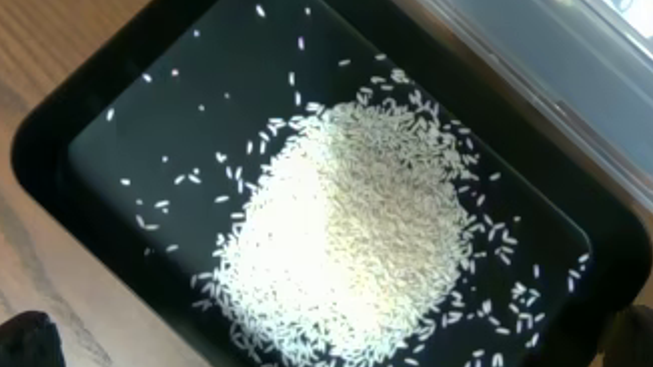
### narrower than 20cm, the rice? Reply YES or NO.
YES

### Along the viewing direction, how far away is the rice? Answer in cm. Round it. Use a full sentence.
From the lens, the rice is about 34cm away.

